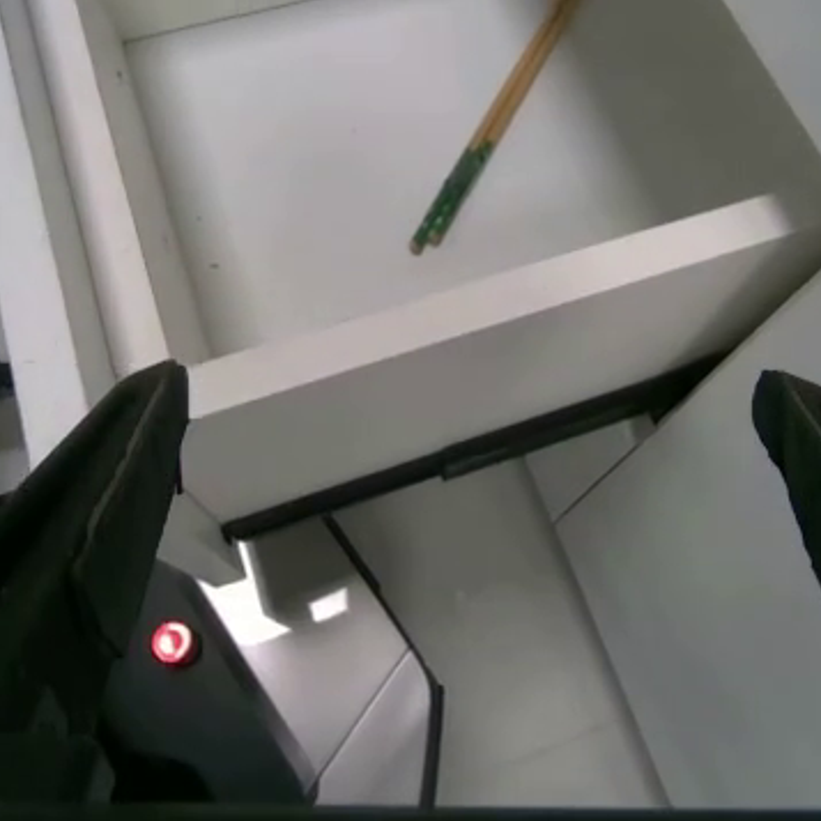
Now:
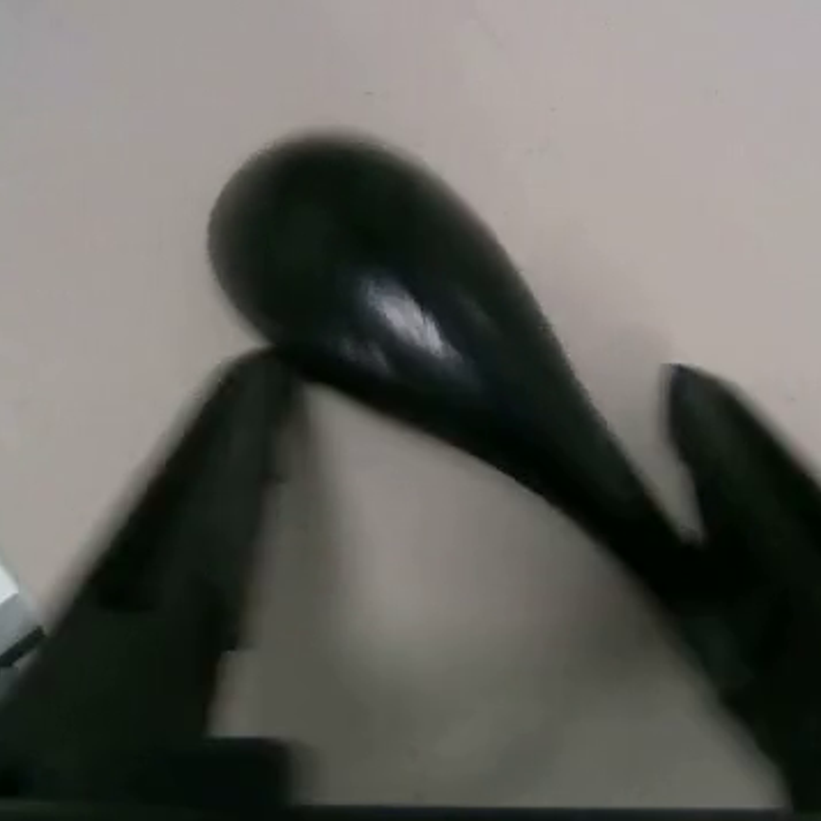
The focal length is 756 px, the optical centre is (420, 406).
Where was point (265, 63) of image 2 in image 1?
out of view
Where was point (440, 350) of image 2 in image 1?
out of view
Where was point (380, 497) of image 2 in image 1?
out of view
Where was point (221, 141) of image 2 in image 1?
out of view
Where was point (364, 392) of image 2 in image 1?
out of view
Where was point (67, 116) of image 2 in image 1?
out of view
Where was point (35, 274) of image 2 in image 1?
out of view
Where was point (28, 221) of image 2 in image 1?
out of view
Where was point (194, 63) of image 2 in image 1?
out of view
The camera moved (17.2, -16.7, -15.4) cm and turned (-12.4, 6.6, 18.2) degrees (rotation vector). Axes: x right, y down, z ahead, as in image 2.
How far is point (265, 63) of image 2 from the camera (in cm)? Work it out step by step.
In image 1: out of view, so can't triangulate
Depth by eye ≈ 15.5 cm
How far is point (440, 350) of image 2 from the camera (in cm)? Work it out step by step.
In image 1: out of view, so can't triangulate
Depth by eye ≈ 11.6 cm
